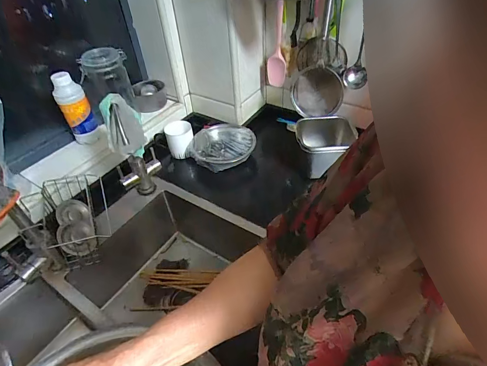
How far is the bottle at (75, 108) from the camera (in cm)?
80.2
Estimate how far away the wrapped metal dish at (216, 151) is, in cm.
89.9
